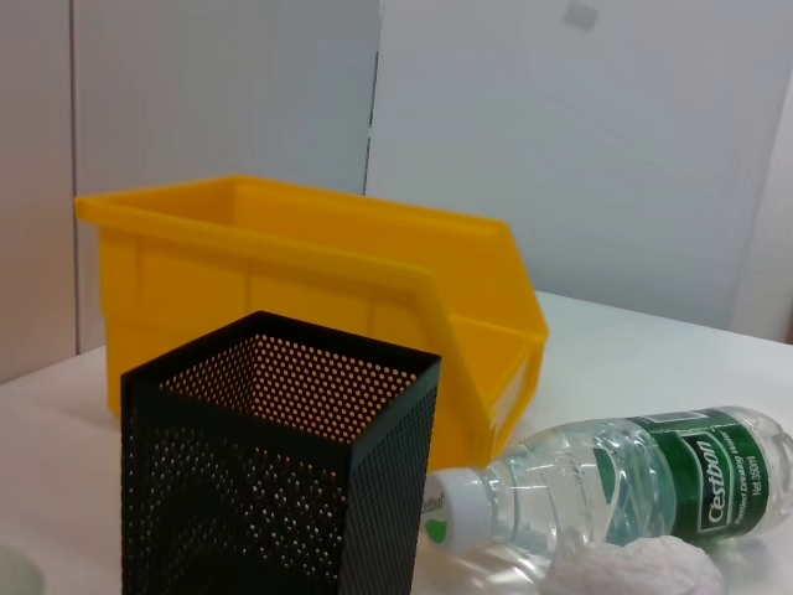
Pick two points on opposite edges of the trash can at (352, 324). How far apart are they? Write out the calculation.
Real size ≈ 24.6 cm
Edge pixels: (101, 282), (542, 357)
Apparent size = √((542 − 101)² + (357 − 282)²) = 447 px
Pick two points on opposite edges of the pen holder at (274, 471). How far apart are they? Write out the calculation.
Real size ≈ 9.7 cm
Edge pixels: (122, 453), (428, 453)
Apparent size = 428 − 122 = 306 px
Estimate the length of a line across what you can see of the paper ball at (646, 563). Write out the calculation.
Real size ≈ 6.5 cm
Edge pixels: (550, 563), (714, 563)
Apparent size = 714 − 550 = 164 px
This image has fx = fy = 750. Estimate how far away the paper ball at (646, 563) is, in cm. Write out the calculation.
Depth = focal length × real size ÷ apparent size = 750 × 6.5 ÷ 164 = 29.7 cm
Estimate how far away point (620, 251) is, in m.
0.784
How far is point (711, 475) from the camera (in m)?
0.318
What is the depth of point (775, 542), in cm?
35.0
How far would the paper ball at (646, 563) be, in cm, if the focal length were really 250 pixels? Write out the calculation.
Depth = focal length × real size ÷ apparent size = 250 × 6.5 ÷ 164 = 9.9 cm
